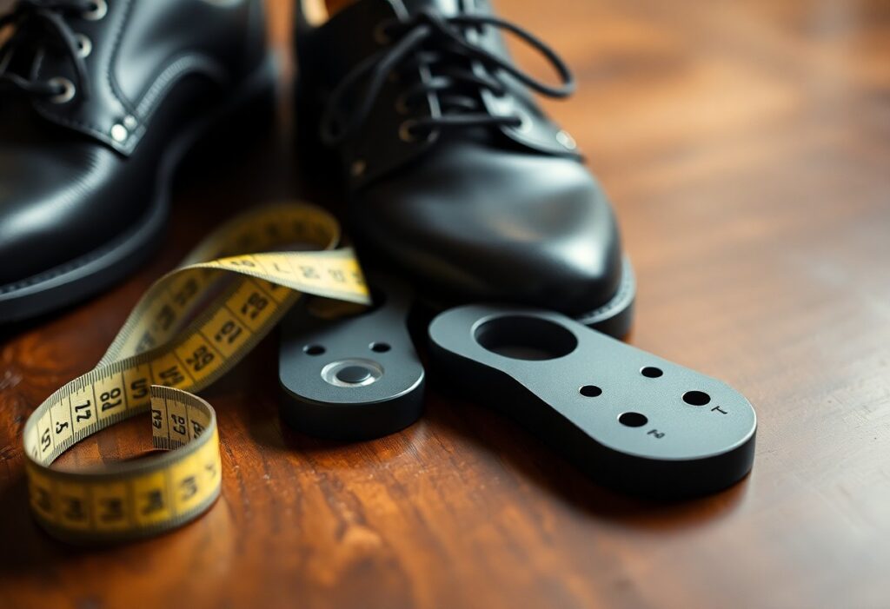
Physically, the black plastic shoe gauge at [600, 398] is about 11 cm in length.
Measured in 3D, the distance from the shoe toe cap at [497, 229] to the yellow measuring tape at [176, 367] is 13 cm.
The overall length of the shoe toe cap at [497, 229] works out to 10 cm.
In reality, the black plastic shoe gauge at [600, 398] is 4 cm wide.
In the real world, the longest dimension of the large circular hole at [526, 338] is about 4 cm.
